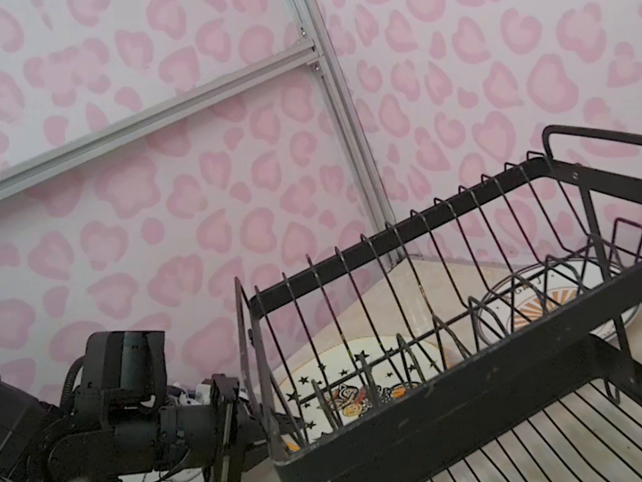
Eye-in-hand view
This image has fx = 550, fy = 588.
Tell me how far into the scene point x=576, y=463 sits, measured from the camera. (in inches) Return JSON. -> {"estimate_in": 19.0}
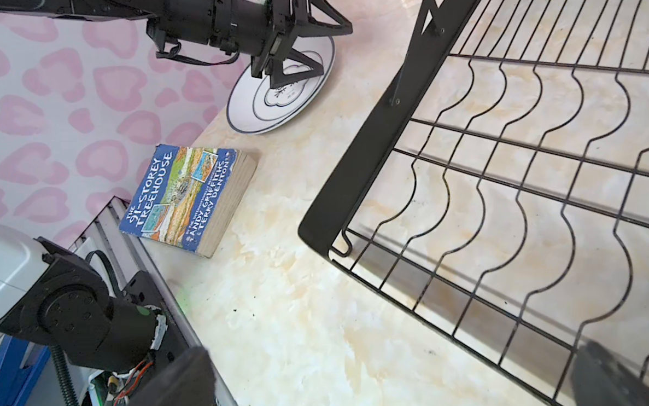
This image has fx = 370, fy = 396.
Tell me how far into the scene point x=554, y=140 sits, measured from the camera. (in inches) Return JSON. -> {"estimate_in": 11.5}
